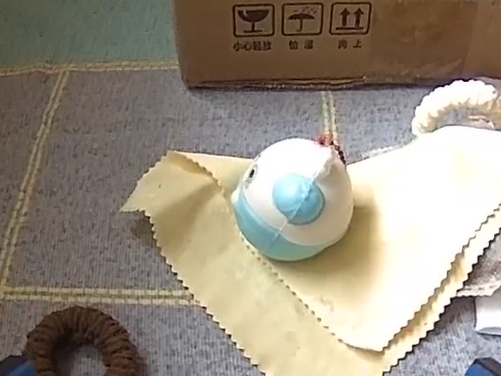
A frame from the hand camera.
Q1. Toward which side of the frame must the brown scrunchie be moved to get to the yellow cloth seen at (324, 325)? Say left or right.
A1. right

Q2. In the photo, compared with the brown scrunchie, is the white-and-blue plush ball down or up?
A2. up

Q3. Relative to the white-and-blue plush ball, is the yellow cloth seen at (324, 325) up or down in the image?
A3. down

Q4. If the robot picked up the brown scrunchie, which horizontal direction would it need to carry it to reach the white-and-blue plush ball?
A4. right

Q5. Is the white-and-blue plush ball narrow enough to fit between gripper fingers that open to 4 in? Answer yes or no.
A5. Yes.

